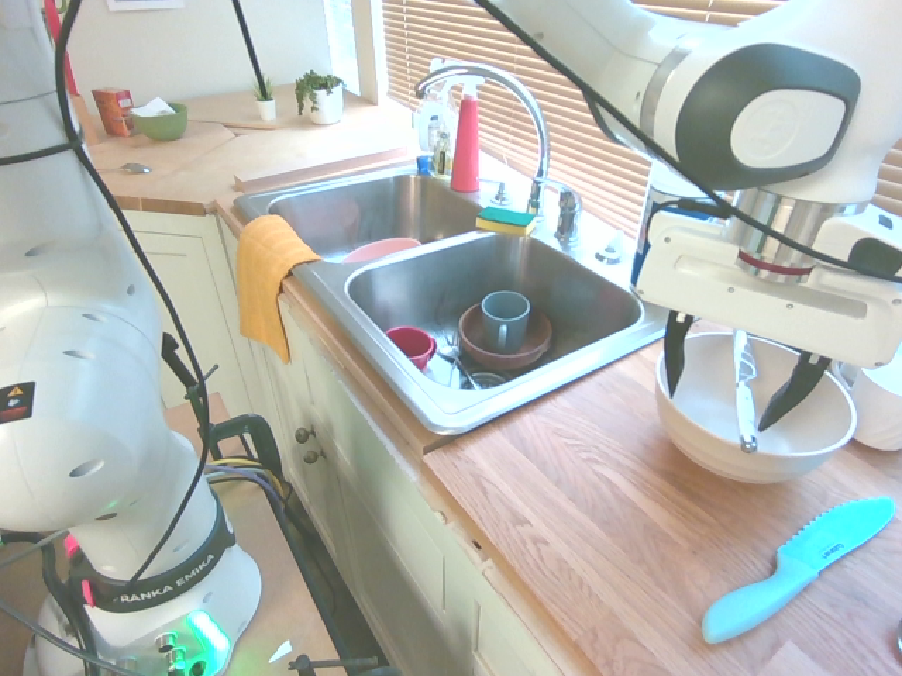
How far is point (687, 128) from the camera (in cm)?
33.3
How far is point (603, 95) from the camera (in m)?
0.42
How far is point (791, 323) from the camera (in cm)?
44.0
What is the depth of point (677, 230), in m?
0.46
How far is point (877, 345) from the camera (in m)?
0.41
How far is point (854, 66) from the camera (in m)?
0.33
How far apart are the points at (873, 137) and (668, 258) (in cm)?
16.0
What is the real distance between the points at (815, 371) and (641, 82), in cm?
27.2
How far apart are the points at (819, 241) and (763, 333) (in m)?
0.10
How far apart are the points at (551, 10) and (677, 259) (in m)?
0.22
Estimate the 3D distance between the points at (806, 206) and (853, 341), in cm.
11.9
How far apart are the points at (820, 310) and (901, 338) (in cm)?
5.2
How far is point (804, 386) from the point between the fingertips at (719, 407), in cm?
8.0
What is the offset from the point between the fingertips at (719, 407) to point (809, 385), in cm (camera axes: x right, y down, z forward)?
4.1, -2.7, -6.9
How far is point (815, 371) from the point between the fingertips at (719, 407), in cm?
9.5
